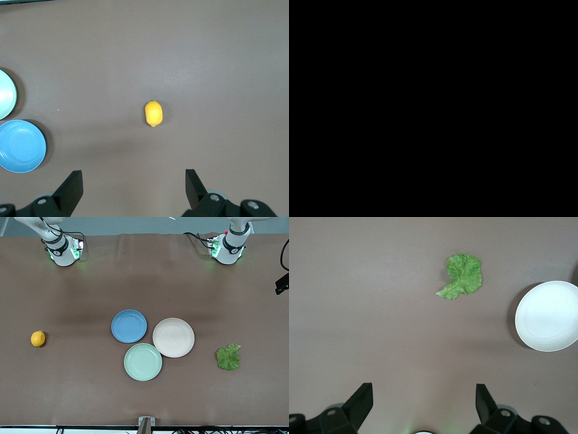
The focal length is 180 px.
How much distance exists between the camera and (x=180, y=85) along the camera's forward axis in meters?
0.632

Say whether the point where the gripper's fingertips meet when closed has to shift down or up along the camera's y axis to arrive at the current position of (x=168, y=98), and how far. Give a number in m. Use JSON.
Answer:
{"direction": "up", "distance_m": 0.101}

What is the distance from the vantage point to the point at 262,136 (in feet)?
2.114

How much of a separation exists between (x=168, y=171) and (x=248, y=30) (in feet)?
1.929

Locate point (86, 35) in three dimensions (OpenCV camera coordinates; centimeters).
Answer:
(-21.1, -26.3, 62.0)

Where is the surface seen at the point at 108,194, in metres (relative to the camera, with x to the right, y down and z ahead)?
(-0.143, 0.330, 0.671)

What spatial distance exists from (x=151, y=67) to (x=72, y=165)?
1.552 ft

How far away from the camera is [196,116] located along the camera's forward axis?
2.103ft

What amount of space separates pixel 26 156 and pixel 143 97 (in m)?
0.495

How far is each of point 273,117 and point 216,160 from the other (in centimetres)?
26.4

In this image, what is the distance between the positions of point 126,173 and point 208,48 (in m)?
0.550

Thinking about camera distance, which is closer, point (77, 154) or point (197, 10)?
point (197, 10)

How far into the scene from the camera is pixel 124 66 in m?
0.628

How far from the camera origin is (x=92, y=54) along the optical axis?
62.6 cm

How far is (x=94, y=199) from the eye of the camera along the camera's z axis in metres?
0.673

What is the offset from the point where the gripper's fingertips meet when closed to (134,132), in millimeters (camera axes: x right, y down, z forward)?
(-31, 27, 485)

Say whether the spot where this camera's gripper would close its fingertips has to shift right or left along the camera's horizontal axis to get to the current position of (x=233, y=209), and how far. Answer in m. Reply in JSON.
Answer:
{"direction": "right", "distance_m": 0.062}

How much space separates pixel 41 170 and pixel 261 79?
2.914 ft

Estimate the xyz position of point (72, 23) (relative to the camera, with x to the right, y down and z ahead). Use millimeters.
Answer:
(-259, -304, 617)

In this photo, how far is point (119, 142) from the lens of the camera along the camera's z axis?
2.142ft

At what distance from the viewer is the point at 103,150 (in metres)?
0.656

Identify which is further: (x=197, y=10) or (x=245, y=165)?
(x=245, y=165)

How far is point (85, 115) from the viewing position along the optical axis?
645 millimetres

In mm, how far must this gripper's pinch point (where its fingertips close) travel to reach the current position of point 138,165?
520

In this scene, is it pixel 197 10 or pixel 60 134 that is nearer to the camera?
pixel 197 10
